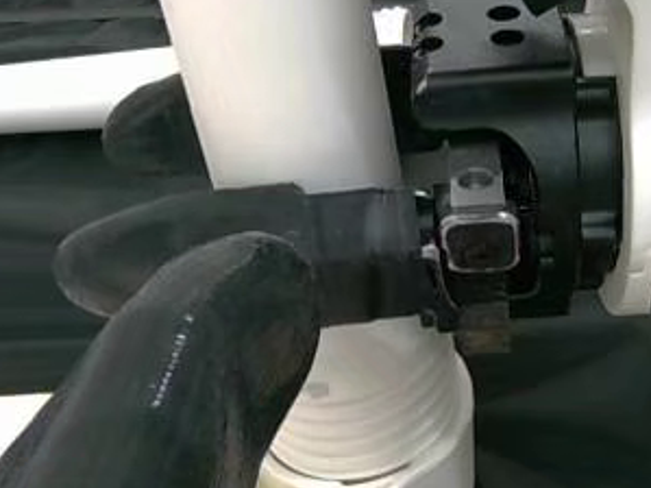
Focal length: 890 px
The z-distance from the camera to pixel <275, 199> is 16.0 cm.
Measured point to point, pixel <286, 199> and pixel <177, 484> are 9.9 cm apart.
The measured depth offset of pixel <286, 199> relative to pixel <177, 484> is 9.6 cm.
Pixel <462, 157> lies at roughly 15.7 cm from the camera.
